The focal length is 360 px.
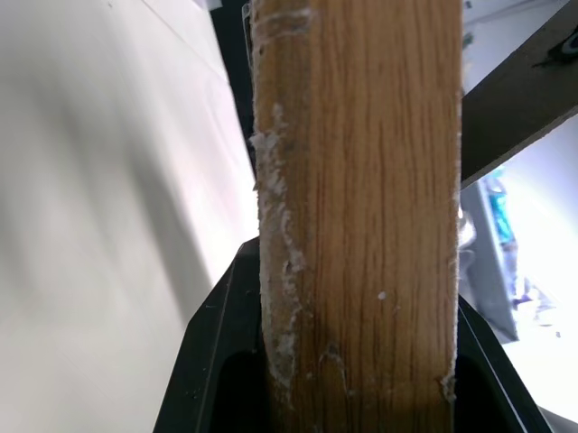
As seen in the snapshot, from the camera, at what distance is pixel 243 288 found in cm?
7.0

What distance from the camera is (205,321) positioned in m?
0.066

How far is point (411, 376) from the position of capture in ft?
0.185

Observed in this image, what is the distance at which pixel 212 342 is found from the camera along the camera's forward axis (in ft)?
0.203

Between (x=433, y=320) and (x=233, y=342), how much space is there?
33 mm

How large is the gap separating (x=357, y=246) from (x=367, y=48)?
0.104 feet

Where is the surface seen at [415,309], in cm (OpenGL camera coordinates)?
(2.0, -1.5, -5.6)

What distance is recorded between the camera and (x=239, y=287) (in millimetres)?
71

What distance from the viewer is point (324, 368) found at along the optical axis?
56 millimetres

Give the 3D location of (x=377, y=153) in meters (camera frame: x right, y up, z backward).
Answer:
(0.014, 0.010, -0.056)

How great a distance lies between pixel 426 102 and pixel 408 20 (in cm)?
1.3

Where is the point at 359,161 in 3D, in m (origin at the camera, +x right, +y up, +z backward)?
(0.011, 0.009, -0.056)

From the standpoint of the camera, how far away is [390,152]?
0.056 m

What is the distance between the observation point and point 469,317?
69 mm

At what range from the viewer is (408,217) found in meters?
0.056
